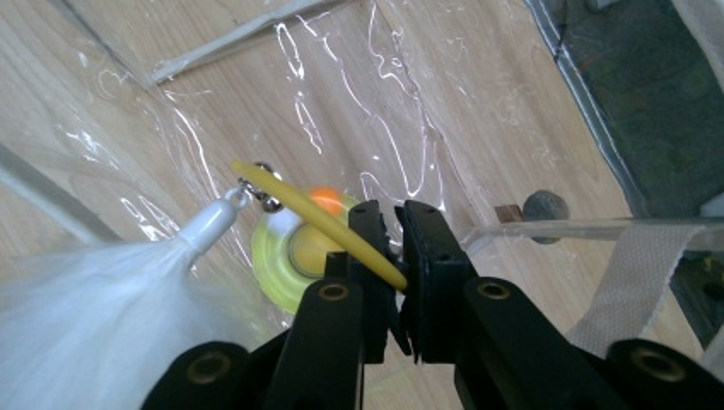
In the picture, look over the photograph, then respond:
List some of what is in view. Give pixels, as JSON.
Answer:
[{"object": "thin yellow cord", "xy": [320, 221]}, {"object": "small orange ball", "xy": [325, 199]}, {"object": "white feather tassel", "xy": [93, 296]}]

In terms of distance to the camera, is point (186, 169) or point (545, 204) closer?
point (186, 169)

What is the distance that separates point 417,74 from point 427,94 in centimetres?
1.9

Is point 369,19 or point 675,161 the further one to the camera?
point 675,161

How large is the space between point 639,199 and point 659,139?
0.210 meters

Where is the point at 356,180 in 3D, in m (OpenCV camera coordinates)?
(-0.004, -0.020, 0.301)

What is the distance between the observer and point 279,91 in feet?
0.958

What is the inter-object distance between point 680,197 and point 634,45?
1.686 feet

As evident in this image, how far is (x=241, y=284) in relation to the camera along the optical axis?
27.9 cm

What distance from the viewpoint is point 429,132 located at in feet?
1.036

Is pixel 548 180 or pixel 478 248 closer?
pixel 478 248

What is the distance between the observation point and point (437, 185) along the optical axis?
0.315 meters

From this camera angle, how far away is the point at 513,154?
33.2cm

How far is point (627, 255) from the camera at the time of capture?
160 millimetres

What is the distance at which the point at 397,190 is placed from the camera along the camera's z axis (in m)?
0.308

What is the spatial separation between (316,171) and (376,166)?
4.9 cm

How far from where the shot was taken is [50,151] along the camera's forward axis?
25.8cm

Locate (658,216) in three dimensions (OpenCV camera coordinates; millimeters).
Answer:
(951, 36, 1179)
